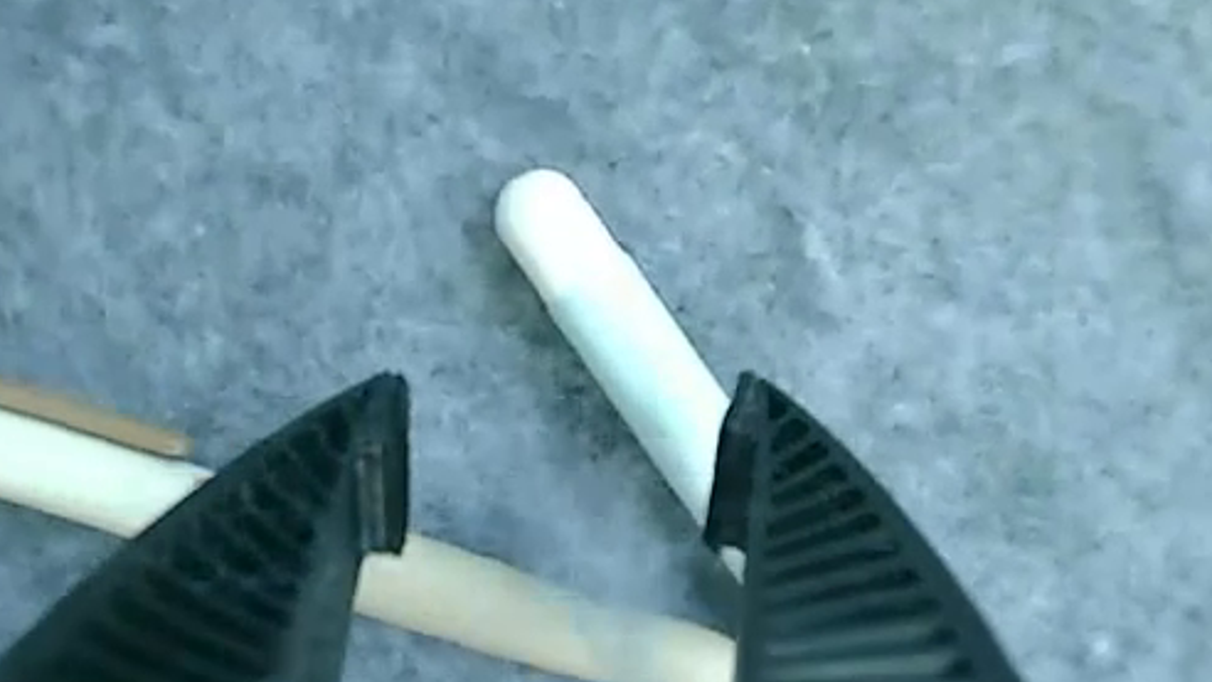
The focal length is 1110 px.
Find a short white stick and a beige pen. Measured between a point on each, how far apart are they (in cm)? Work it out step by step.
Short white stick: at (622, 331), depth ~ 13.3 cm
Beige pen: at (45, 456), depth ~ 13.3 cm
Difference across the image ~ 7.0 cm
Depth difference = 13.3 - 13.3 = 0.0 cm
Distance = sqrt(difference across the image**2 + depth difference**2) = sqrt(7.0**2 + 0.0**2) = 7.0 cm
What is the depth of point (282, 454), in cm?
11.2
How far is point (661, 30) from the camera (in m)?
0.14
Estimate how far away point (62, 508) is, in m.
0.14
